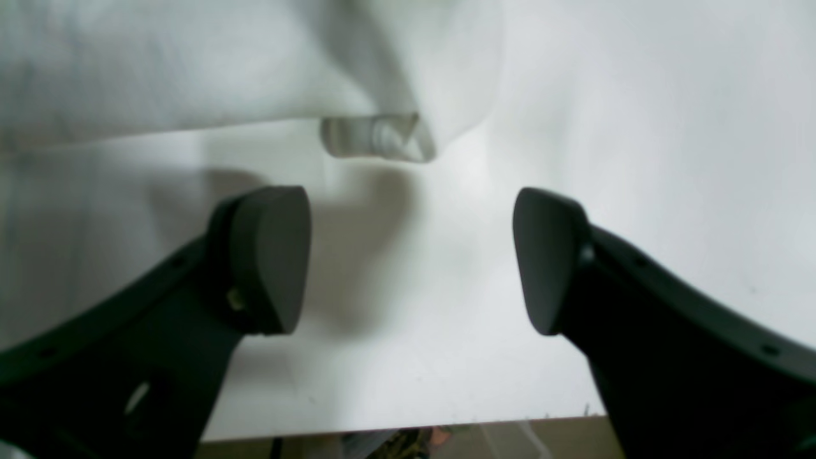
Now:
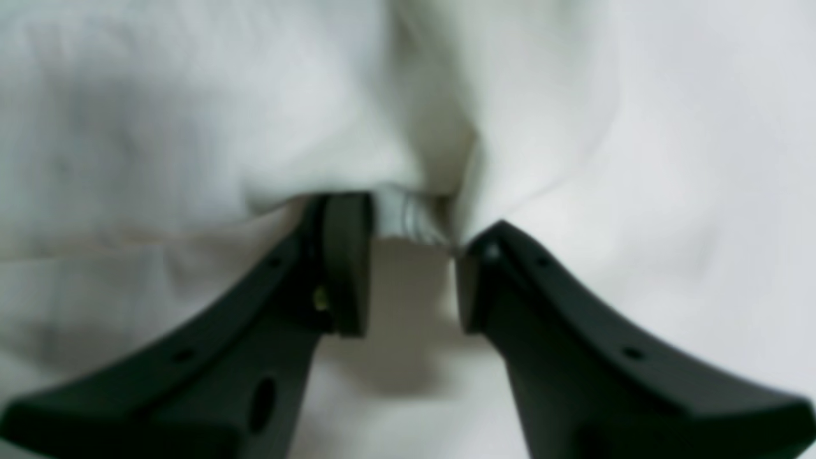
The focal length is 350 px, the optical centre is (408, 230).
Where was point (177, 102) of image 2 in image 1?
[147, 20]
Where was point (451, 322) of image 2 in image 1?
[381, 224]
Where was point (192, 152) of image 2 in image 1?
[161, 64]
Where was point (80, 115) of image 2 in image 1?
[51, 24]
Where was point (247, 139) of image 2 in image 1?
[211, 57]
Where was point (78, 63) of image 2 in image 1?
out of view
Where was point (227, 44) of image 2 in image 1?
out of view
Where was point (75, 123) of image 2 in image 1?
[47, 32]
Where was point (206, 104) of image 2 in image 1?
[174, 24]
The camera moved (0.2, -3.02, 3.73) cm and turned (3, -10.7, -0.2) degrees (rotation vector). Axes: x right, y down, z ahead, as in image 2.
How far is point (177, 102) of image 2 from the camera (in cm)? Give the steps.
In image 1: (147, 20)
Lens distortion: small
With the camera's turn undone = (147, 20) rotated by (-3, 10.7, 0.2) degrees = (243, 64)
Disparity in x = 243 - 177 = 66 px
Pixels from centre = 243 - 408 = -165 px
Depth = (focal length · move right - pixels from centre · move ahead) / disparity = (350 · 0.2 - (-165) · 3.73) / 66 = (70 - (-615.45)) / 66 = 685.45 / 66 = 10.4 cm
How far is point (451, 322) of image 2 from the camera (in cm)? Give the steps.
In image 1: (381, 224)
Lens distortion: small
With the camera's turn undone = (381, 224) rotated by (-3, 10.7, 0.2) degrees = (447, 242)
Disparity in y = 242 - 322 = -80 px
Pixels from centre = 242 - 230 = 12 px
Depth = (focal length · move down - pixels from centre · move ahead) / disparity = (350 · (-3.02) - 12 · 3.73) / (-80) = (-1057 - 44.76) / (-80) = -1101.76 / (-80) = 13.8 cm
